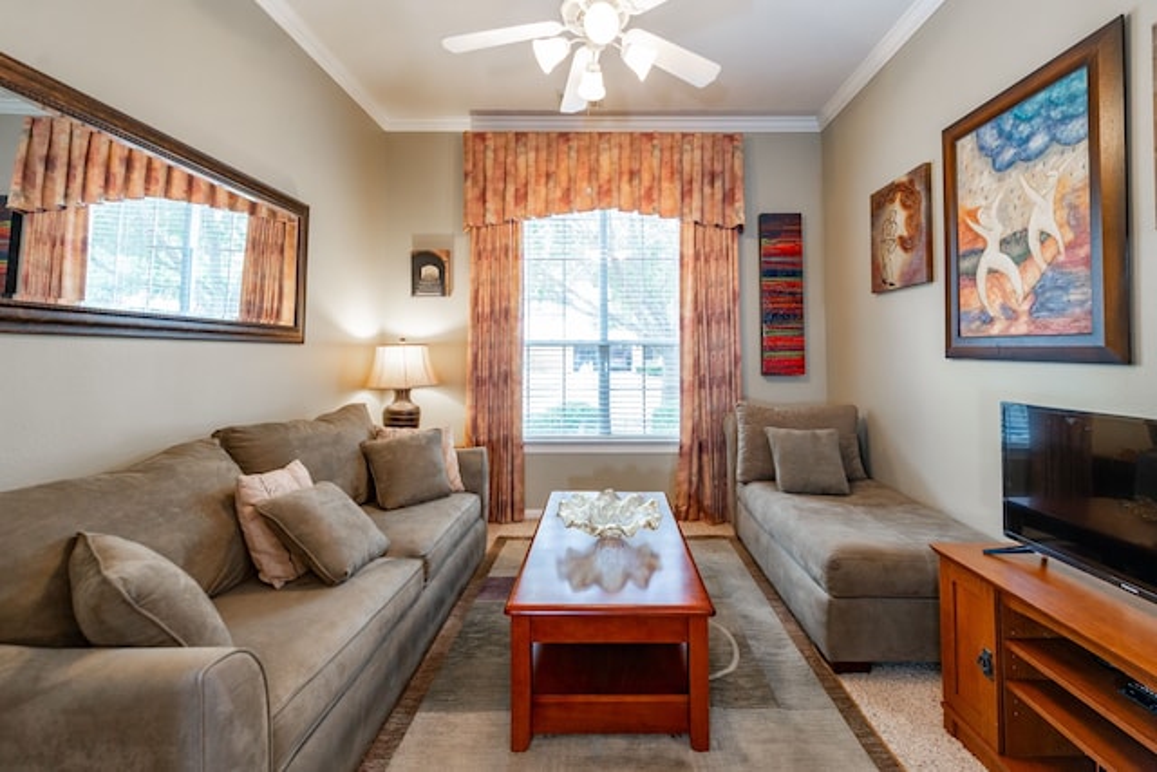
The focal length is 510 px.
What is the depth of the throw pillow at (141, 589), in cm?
113.1
